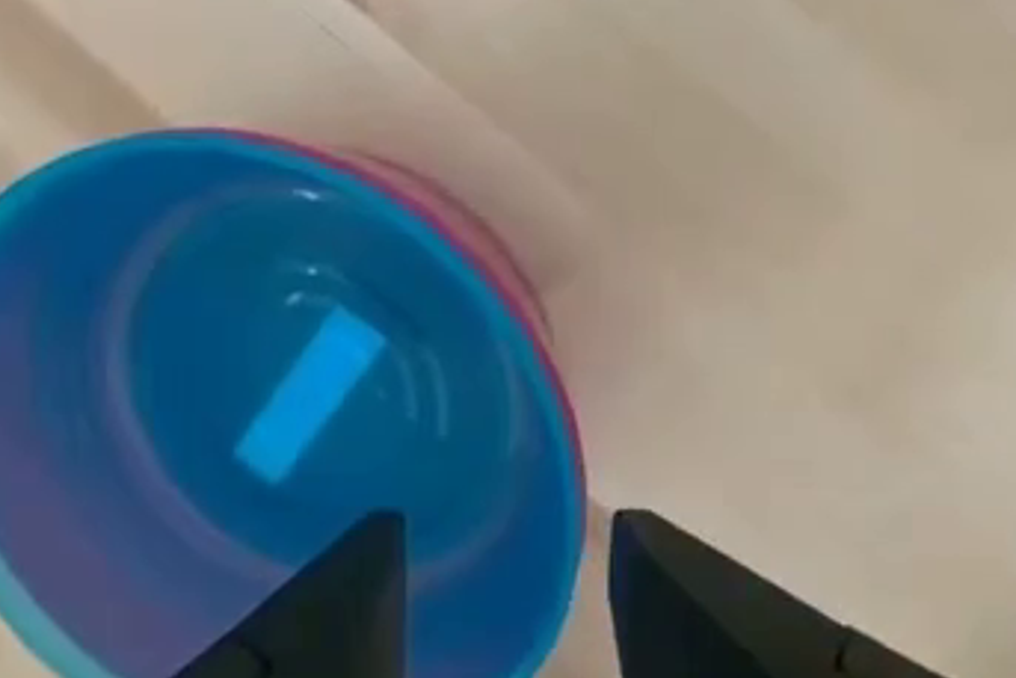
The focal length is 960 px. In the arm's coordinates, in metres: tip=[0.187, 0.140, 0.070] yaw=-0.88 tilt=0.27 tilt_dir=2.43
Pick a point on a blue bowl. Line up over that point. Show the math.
Blue bowl: pixel (232, 365)
Where the gripper would land: (603, 313)
Gap right in the picture ~ -0.073 m
Gap up in the picture ~ -0.014 m
Picture right, in the arm's axes = (cos(yaw), sin(yaw)) = (cos(-0.88), sin(-0.88)) = (0.637, -0.771)
Picture up, in the arm's axes = (-sin(yaw), cos(yaw)) = (0.771, 0.637)
Move = gap right * picture right + gap up * picture up = -0.073 * (0.637, -0.771) + (-0.014) * (0.771, 0.637) = (-0.057, 0.047) m
New position = tip + move = (0.187, 0.140) + (-0.057, 0.047) = (0.130, 0.187) m
Distance to move = sqrt((-0.057)**2 + 0.047**2) = 0.074 m
Lined up already (within 0.02 m)? 0.074 >= 0.02, so no
